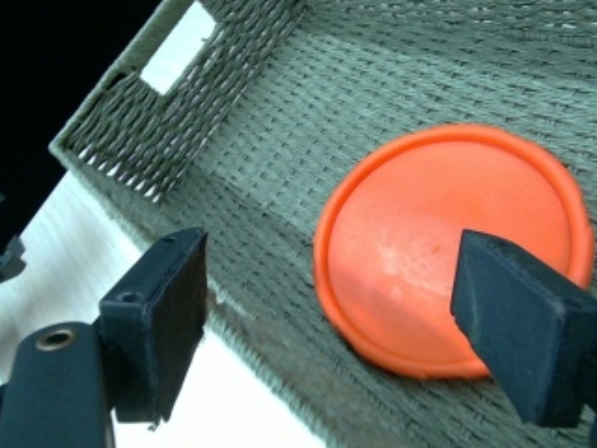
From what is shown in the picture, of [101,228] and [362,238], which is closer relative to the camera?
[362,238]

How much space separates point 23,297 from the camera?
472mm

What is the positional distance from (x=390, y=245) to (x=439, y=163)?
0.058 metres

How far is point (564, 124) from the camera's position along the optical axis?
241 mm

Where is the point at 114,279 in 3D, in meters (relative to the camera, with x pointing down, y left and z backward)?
(0.055, 0.183, -0.399)

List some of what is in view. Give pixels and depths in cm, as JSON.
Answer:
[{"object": "basket floor", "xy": [269, 120], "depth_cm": 36.6}, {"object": "orange dish", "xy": [444, 243], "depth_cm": 23.1}, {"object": "handle cutout", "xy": [176, 47], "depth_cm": 52.5}]

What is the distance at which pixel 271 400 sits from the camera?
26.5cm

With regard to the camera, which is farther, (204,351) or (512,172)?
(204,351)

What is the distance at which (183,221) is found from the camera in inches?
14.55

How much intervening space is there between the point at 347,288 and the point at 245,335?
9.1 centimetres

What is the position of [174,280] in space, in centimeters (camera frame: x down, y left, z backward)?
(1.1, 2.4, -7.7)

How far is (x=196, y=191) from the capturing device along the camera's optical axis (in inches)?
14.82

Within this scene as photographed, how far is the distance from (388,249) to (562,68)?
0.158m

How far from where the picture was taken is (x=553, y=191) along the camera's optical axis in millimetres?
209

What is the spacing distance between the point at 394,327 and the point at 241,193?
7.16 inches

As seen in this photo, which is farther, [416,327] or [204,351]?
[204,351]

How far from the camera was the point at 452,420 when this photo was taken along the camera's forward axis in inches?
8.14

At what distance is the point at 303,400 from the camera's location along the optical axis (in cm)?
13.5
